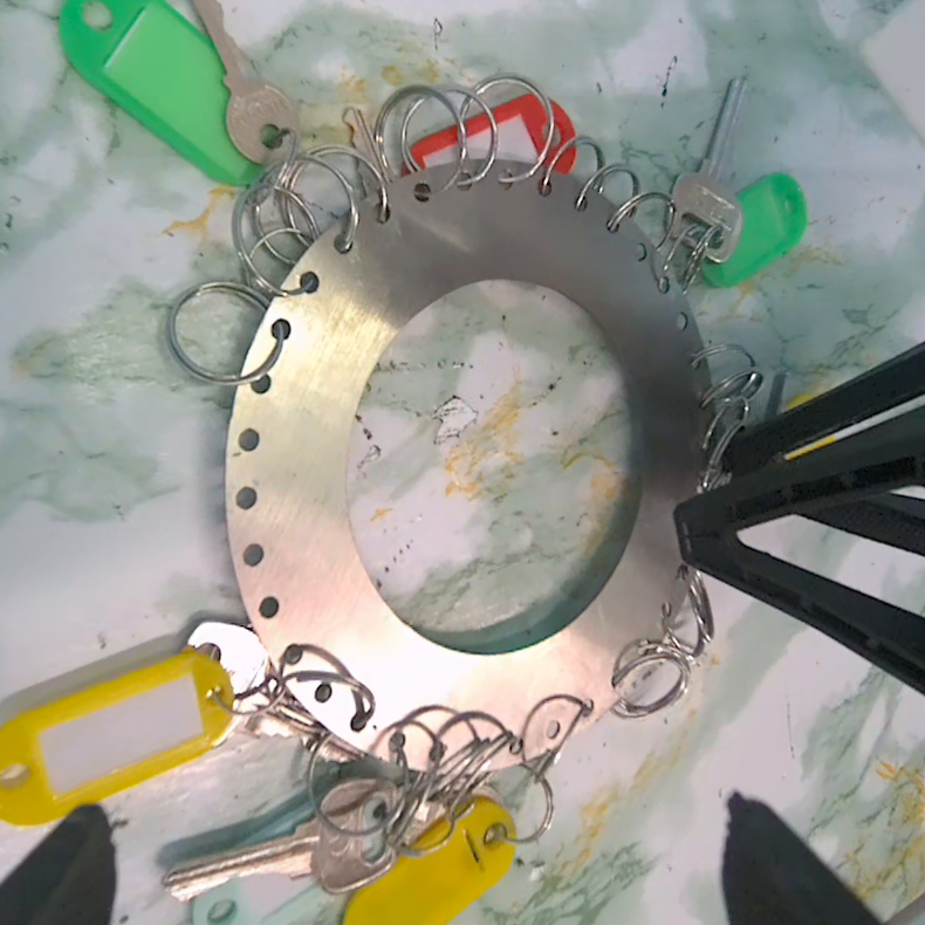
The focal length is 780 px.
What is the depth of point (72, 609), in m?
0.156
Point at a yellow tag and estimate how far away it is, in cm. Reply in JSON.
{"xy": [409, 903], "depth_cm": 18.9}
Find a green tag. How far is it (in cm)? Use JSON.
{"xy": [136, 49], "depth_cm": 15.5}
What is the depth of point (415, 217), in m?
0.184
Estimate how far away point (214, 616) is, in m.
0.169
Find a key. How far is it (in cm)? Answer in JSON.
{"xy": [261, 112], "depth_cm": 16.8}
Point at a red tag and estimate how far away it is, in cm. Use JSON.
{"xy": [519, 112], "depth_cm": 19.7}
